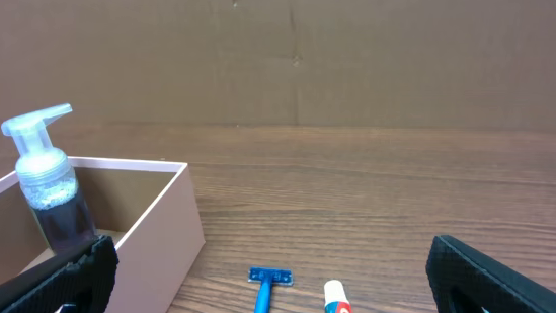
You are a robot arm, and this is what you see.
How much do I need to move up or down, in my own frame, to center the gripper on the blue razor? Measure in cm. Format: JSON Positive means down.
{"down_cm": 17.9}
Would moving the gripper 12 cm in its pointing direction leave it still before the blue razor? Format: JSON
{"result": true}
